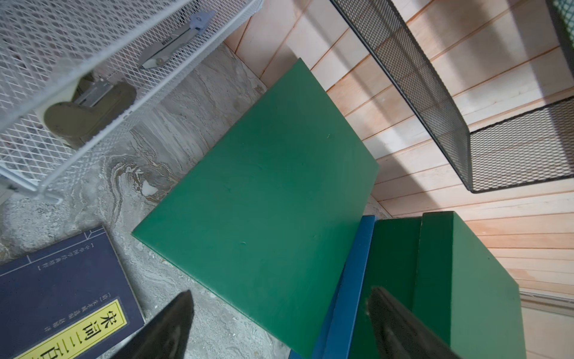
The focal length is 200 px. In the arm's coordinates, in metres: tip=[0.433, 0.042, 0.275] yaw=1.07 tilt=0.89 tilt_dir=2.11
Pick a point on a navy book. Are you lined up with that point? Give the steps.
Navy book: at (70, 310)
Spot straight below the gripper: (212, 267)
Offset right in the picture: about -0.125 m
Offset up in the picture: about -0.046 m
Picture right, in the arm's axes = (cos(yaw), sin(yaw)) = (cos(1.07), sin(1.07)) = (0.480, 0.877)
Picture up, in the arm's axes = (-sin(yaw), cos(yaw)) = (-0.877, 0.480)
Move = offset right * picture right + offset up * picture up = -0.125 * (0.480, 0.877) + (-0.046) * (-0.877, 0.480) = (-0.020, -0.132) m
Target = tip + move = (0.433, 0.042) + (-0.020, -0.132) = (0.413, -0.090) m
Length of the move = sqrt((-0.020)^2 + (-0.132)^2) = 0.134 m
Lined up (within 0.02 m)? 0.134 >= 0.02, so no
